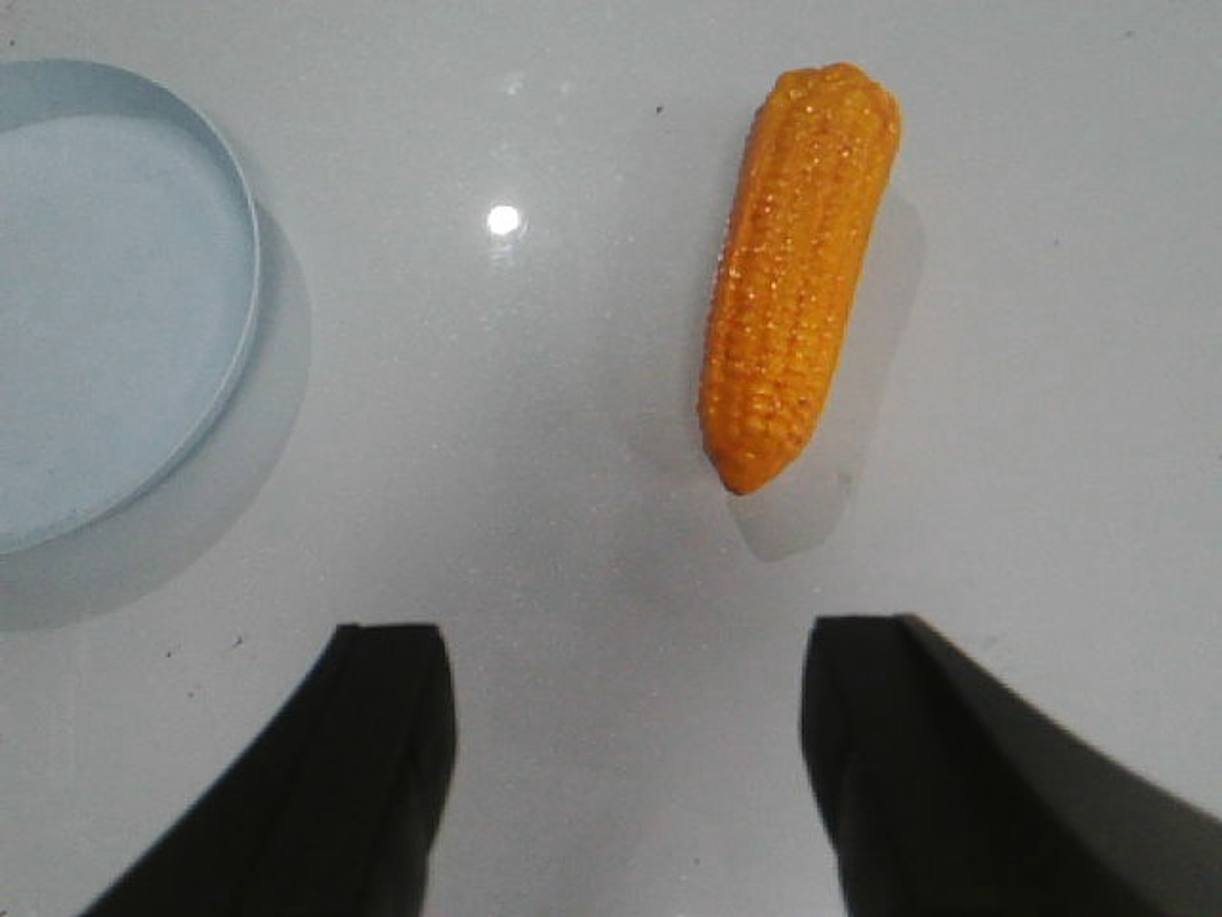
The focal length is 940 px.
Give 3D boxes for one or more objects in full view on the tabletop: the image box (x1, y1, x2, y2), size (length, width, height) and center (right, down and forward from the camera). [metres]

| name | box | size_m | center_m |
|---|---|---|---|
| orange corn cob | [699, 63, 901, 493] | [0.130, 0.042, 0.043] | [0.054, -0.053, 0.293] |

